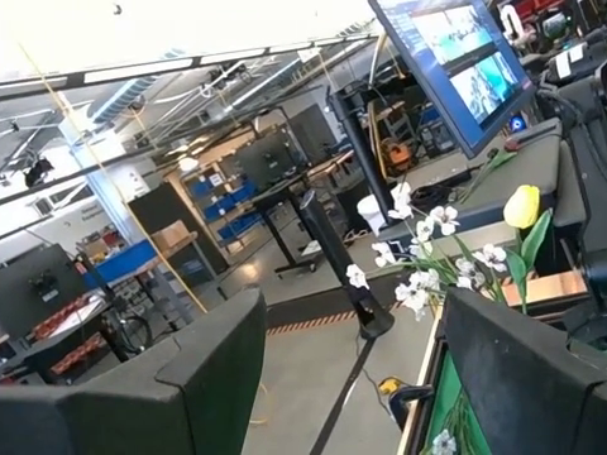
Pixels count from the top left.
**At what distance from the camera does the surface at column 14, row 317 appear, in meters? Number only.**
2.563

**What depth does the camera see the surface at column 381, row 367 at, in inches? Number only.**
89.2

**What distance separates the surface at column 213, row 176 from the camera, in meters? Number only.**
5.218

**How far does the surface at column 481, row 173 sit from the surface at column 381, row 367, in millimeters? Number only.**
1481

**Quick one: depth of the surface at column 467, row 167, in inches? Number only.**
46.1

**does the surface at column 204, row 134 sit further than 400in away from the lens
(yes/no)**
no

